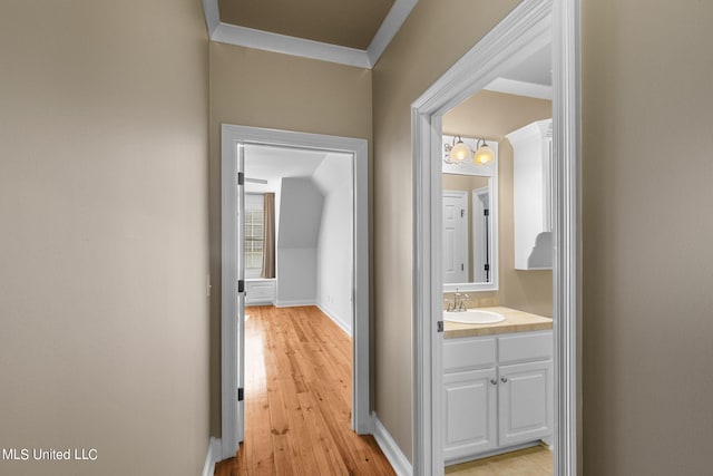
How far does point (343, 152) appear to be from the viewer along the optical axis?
2.43 m

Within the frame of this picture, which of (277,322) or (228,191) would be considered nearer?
(228,191)

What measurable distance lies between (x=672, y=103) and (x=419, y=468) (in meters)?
1.83

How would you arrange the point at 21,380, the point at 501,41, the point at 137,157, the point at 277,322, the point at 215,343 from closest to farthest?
the point at 21,380, the point at 137,157, the point at 501,41, the point at 215,343, the point at 277,322

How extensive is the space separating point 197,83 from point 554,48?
1.59m

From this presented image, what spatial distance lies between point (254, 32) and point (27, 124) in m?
2.12

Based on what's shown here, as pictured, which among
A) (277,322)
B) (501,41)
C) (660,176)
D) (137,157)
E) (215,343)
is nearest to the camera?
(660,176)

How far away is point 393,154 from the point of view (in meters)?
2.11

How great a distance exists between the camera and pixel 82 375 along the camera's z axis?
61cm

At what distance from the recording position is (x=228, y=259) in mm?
2168

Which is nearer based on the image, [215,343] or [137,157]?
[137,157]

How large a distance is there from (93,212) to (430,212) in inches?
56.3

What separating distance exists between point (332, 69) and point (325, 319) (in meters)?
4.72

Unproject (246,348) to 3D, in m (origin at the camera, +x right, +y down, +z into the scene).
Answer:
(-1.42, 1.43, 4.45)

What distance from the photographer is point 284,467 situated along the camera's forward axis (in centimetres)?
205

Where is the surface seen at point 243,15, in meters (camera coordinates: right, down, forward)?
(-0.68, -1.35, 2.07)

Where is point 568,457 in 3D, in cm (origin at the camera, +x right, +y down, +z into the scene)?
(58, 60, 93)

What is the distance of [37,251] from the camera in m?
0.49

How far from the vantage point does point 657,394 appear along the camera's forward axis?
2.44ft

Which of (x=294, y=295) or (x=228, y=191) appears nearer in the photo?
(x=228, y=191)

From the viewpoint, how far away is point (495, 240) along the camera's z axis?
274cm

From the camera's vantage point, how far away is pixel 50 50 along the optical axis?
52 centimetres

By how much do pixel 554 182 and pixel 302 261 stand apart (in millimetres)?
6772
